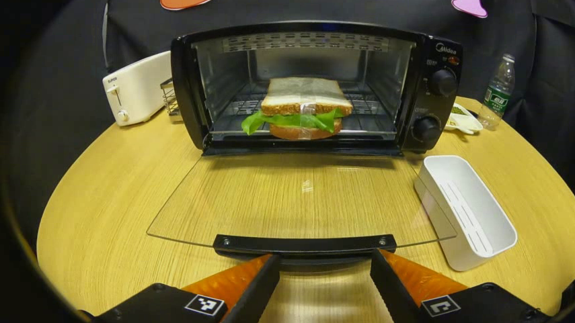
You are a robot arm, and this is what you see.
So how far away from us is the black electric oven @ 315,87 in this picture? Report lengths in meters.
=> Approximately 0.258m
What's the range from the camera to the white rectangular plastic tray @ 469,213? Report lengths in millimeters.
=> Approximately 171mm
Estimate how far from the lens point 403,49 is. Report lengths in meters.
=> Approximately 0.191m
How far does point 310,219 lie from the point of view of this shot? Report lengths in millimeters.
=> Approximately 207mm
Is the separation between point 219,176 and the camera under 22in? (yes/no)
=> Yes
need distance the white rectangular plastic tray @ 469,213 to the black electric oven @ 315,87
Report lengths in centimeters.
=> Approximately 25.9cm
